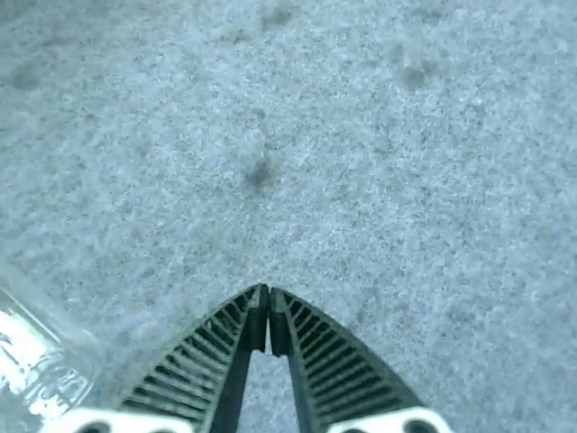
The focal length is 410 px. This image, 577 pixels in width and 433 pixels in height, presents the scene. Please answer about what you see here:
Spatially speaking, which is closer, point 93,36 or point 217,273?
point 217,273

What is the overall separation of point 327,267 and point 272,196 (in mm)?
42

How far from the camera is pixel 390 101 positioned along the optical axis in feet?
0.673

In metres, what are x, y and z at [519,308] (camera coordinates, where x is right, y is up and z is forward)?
(0.084, -0.035, 0.156)

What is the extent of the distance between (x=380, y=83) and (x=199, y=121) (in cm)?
9.6

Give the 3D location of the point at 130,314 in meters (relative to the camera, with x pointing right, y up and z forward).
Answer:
(-0.068, -0.039, 0.165)

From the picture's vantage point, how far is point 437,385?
146mm

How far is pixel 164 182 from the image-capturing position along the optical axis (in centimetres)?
19.3

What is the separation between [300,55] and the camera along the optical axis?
224 mm

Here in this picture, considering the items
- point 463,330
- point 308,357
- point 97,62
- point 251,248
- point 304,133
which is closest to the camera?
point 308,357

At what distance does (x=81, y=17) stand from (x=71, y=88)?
61 mm

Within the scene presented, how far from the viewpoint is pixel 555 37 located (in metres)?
0.216

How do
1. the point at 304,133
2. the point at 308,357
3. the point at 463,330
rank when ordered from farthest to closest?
1. the point at 304,133
2. the point at 463,330
3. the point at 308,357

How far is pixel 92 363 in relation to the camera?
0.157 m

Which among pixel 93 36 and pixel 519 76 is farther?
pixel 93 36

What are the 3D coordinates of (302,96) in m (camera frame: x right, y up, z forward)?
(0.002, 0.062, 0.211)

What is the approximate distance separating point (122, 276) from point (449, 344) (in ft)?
0.441

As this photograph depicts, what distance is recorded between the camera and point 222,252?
0.175 m

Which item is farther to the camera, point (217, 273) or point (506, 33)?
point (506, 33)

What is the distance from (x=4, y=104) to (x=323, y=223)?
0.193 meters

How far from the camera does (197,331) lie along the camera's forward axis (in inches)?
4.01

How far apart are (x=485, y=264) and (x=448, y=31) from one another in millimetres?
135

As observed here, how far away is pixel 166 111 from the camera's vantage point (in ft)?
0.700
